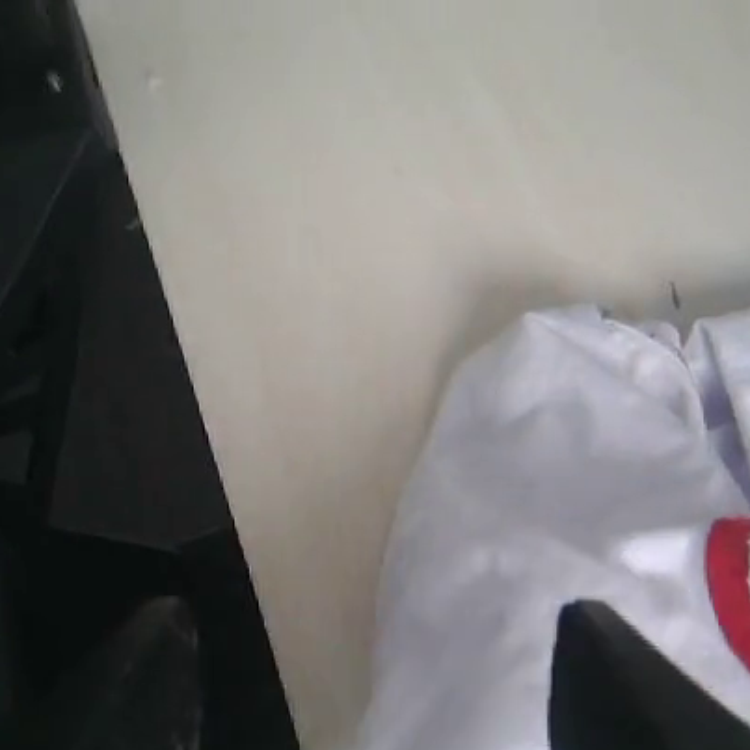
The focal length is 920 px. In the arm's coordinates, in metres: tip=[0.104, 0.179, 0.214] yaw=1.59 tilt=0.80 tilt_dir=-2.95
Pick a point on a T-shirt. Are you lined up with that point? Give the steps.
T-shirt: at (581, 466)
Spot straight below the gripper: (447, 748)
Gap right in the picture ~ 0.047 m
Gap up in the picture ~ 0.098 m
Picture right, in the arm's axes = (cos(yaw), sin(yaw)) = (cos(1.59), sin(1.59)) = (-0.019, 1.000)
Picture up, in the arm's axes = (-sin(yaw), cos(yaw)) = (-1.000, -0.019)
Move = gap right * picture right + gap up * picture up = 0.047 * (-0.019, 1.000) + 0.098 * (-1.000, -0.019) = (-0.099, 0.045) m
Target = tip + move = (0.104, 0.179) + (-0.099, 0.045) = (0.005, 0.224) m
Length of the move = sqrt((-0.099)**2 + 0.045**2) = 0.109 m
Lined up (within 0.02 m)? 0.109 >= 0.02, so no
